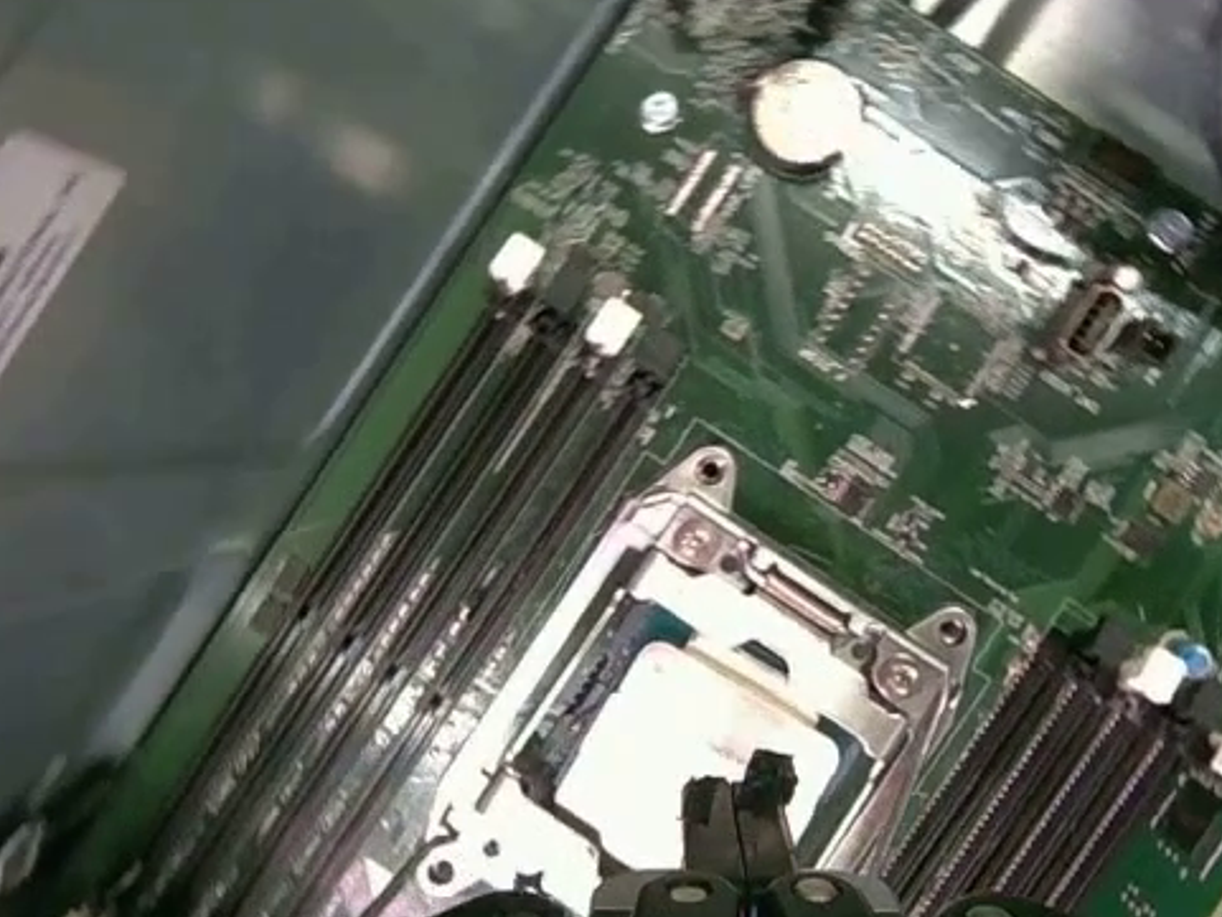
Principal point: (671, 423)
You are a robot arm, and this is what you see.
x, y, z in cm of the round coin battery relative to the camera (x right, y down, z forward)?

2.3, -5.9, 19.1

With axes x right, y down, z forward, give the vector in cm that goes from the camera to the cpu.

-0.1, 5.7, 18.9

